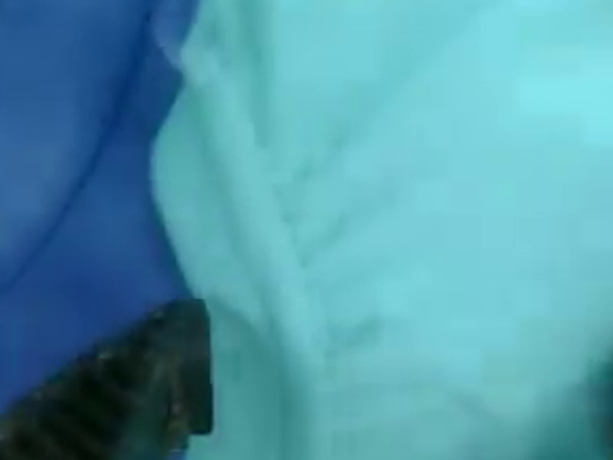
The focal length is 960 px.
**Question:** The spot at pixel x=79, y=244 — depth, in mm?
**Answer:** 162 mm.

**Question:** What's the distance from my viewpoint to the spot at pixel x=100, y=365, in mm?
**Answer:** 117 mm.

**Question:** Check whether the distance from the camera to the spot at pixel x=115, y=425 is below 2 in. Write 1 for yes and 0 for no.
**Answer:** 0

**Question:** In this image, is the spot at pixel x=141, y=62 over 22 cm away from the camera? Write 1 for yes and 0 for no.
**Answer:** 0

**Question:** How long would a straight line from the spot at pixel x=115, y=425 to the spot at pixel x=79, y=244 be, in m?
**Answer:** 0.059 m.

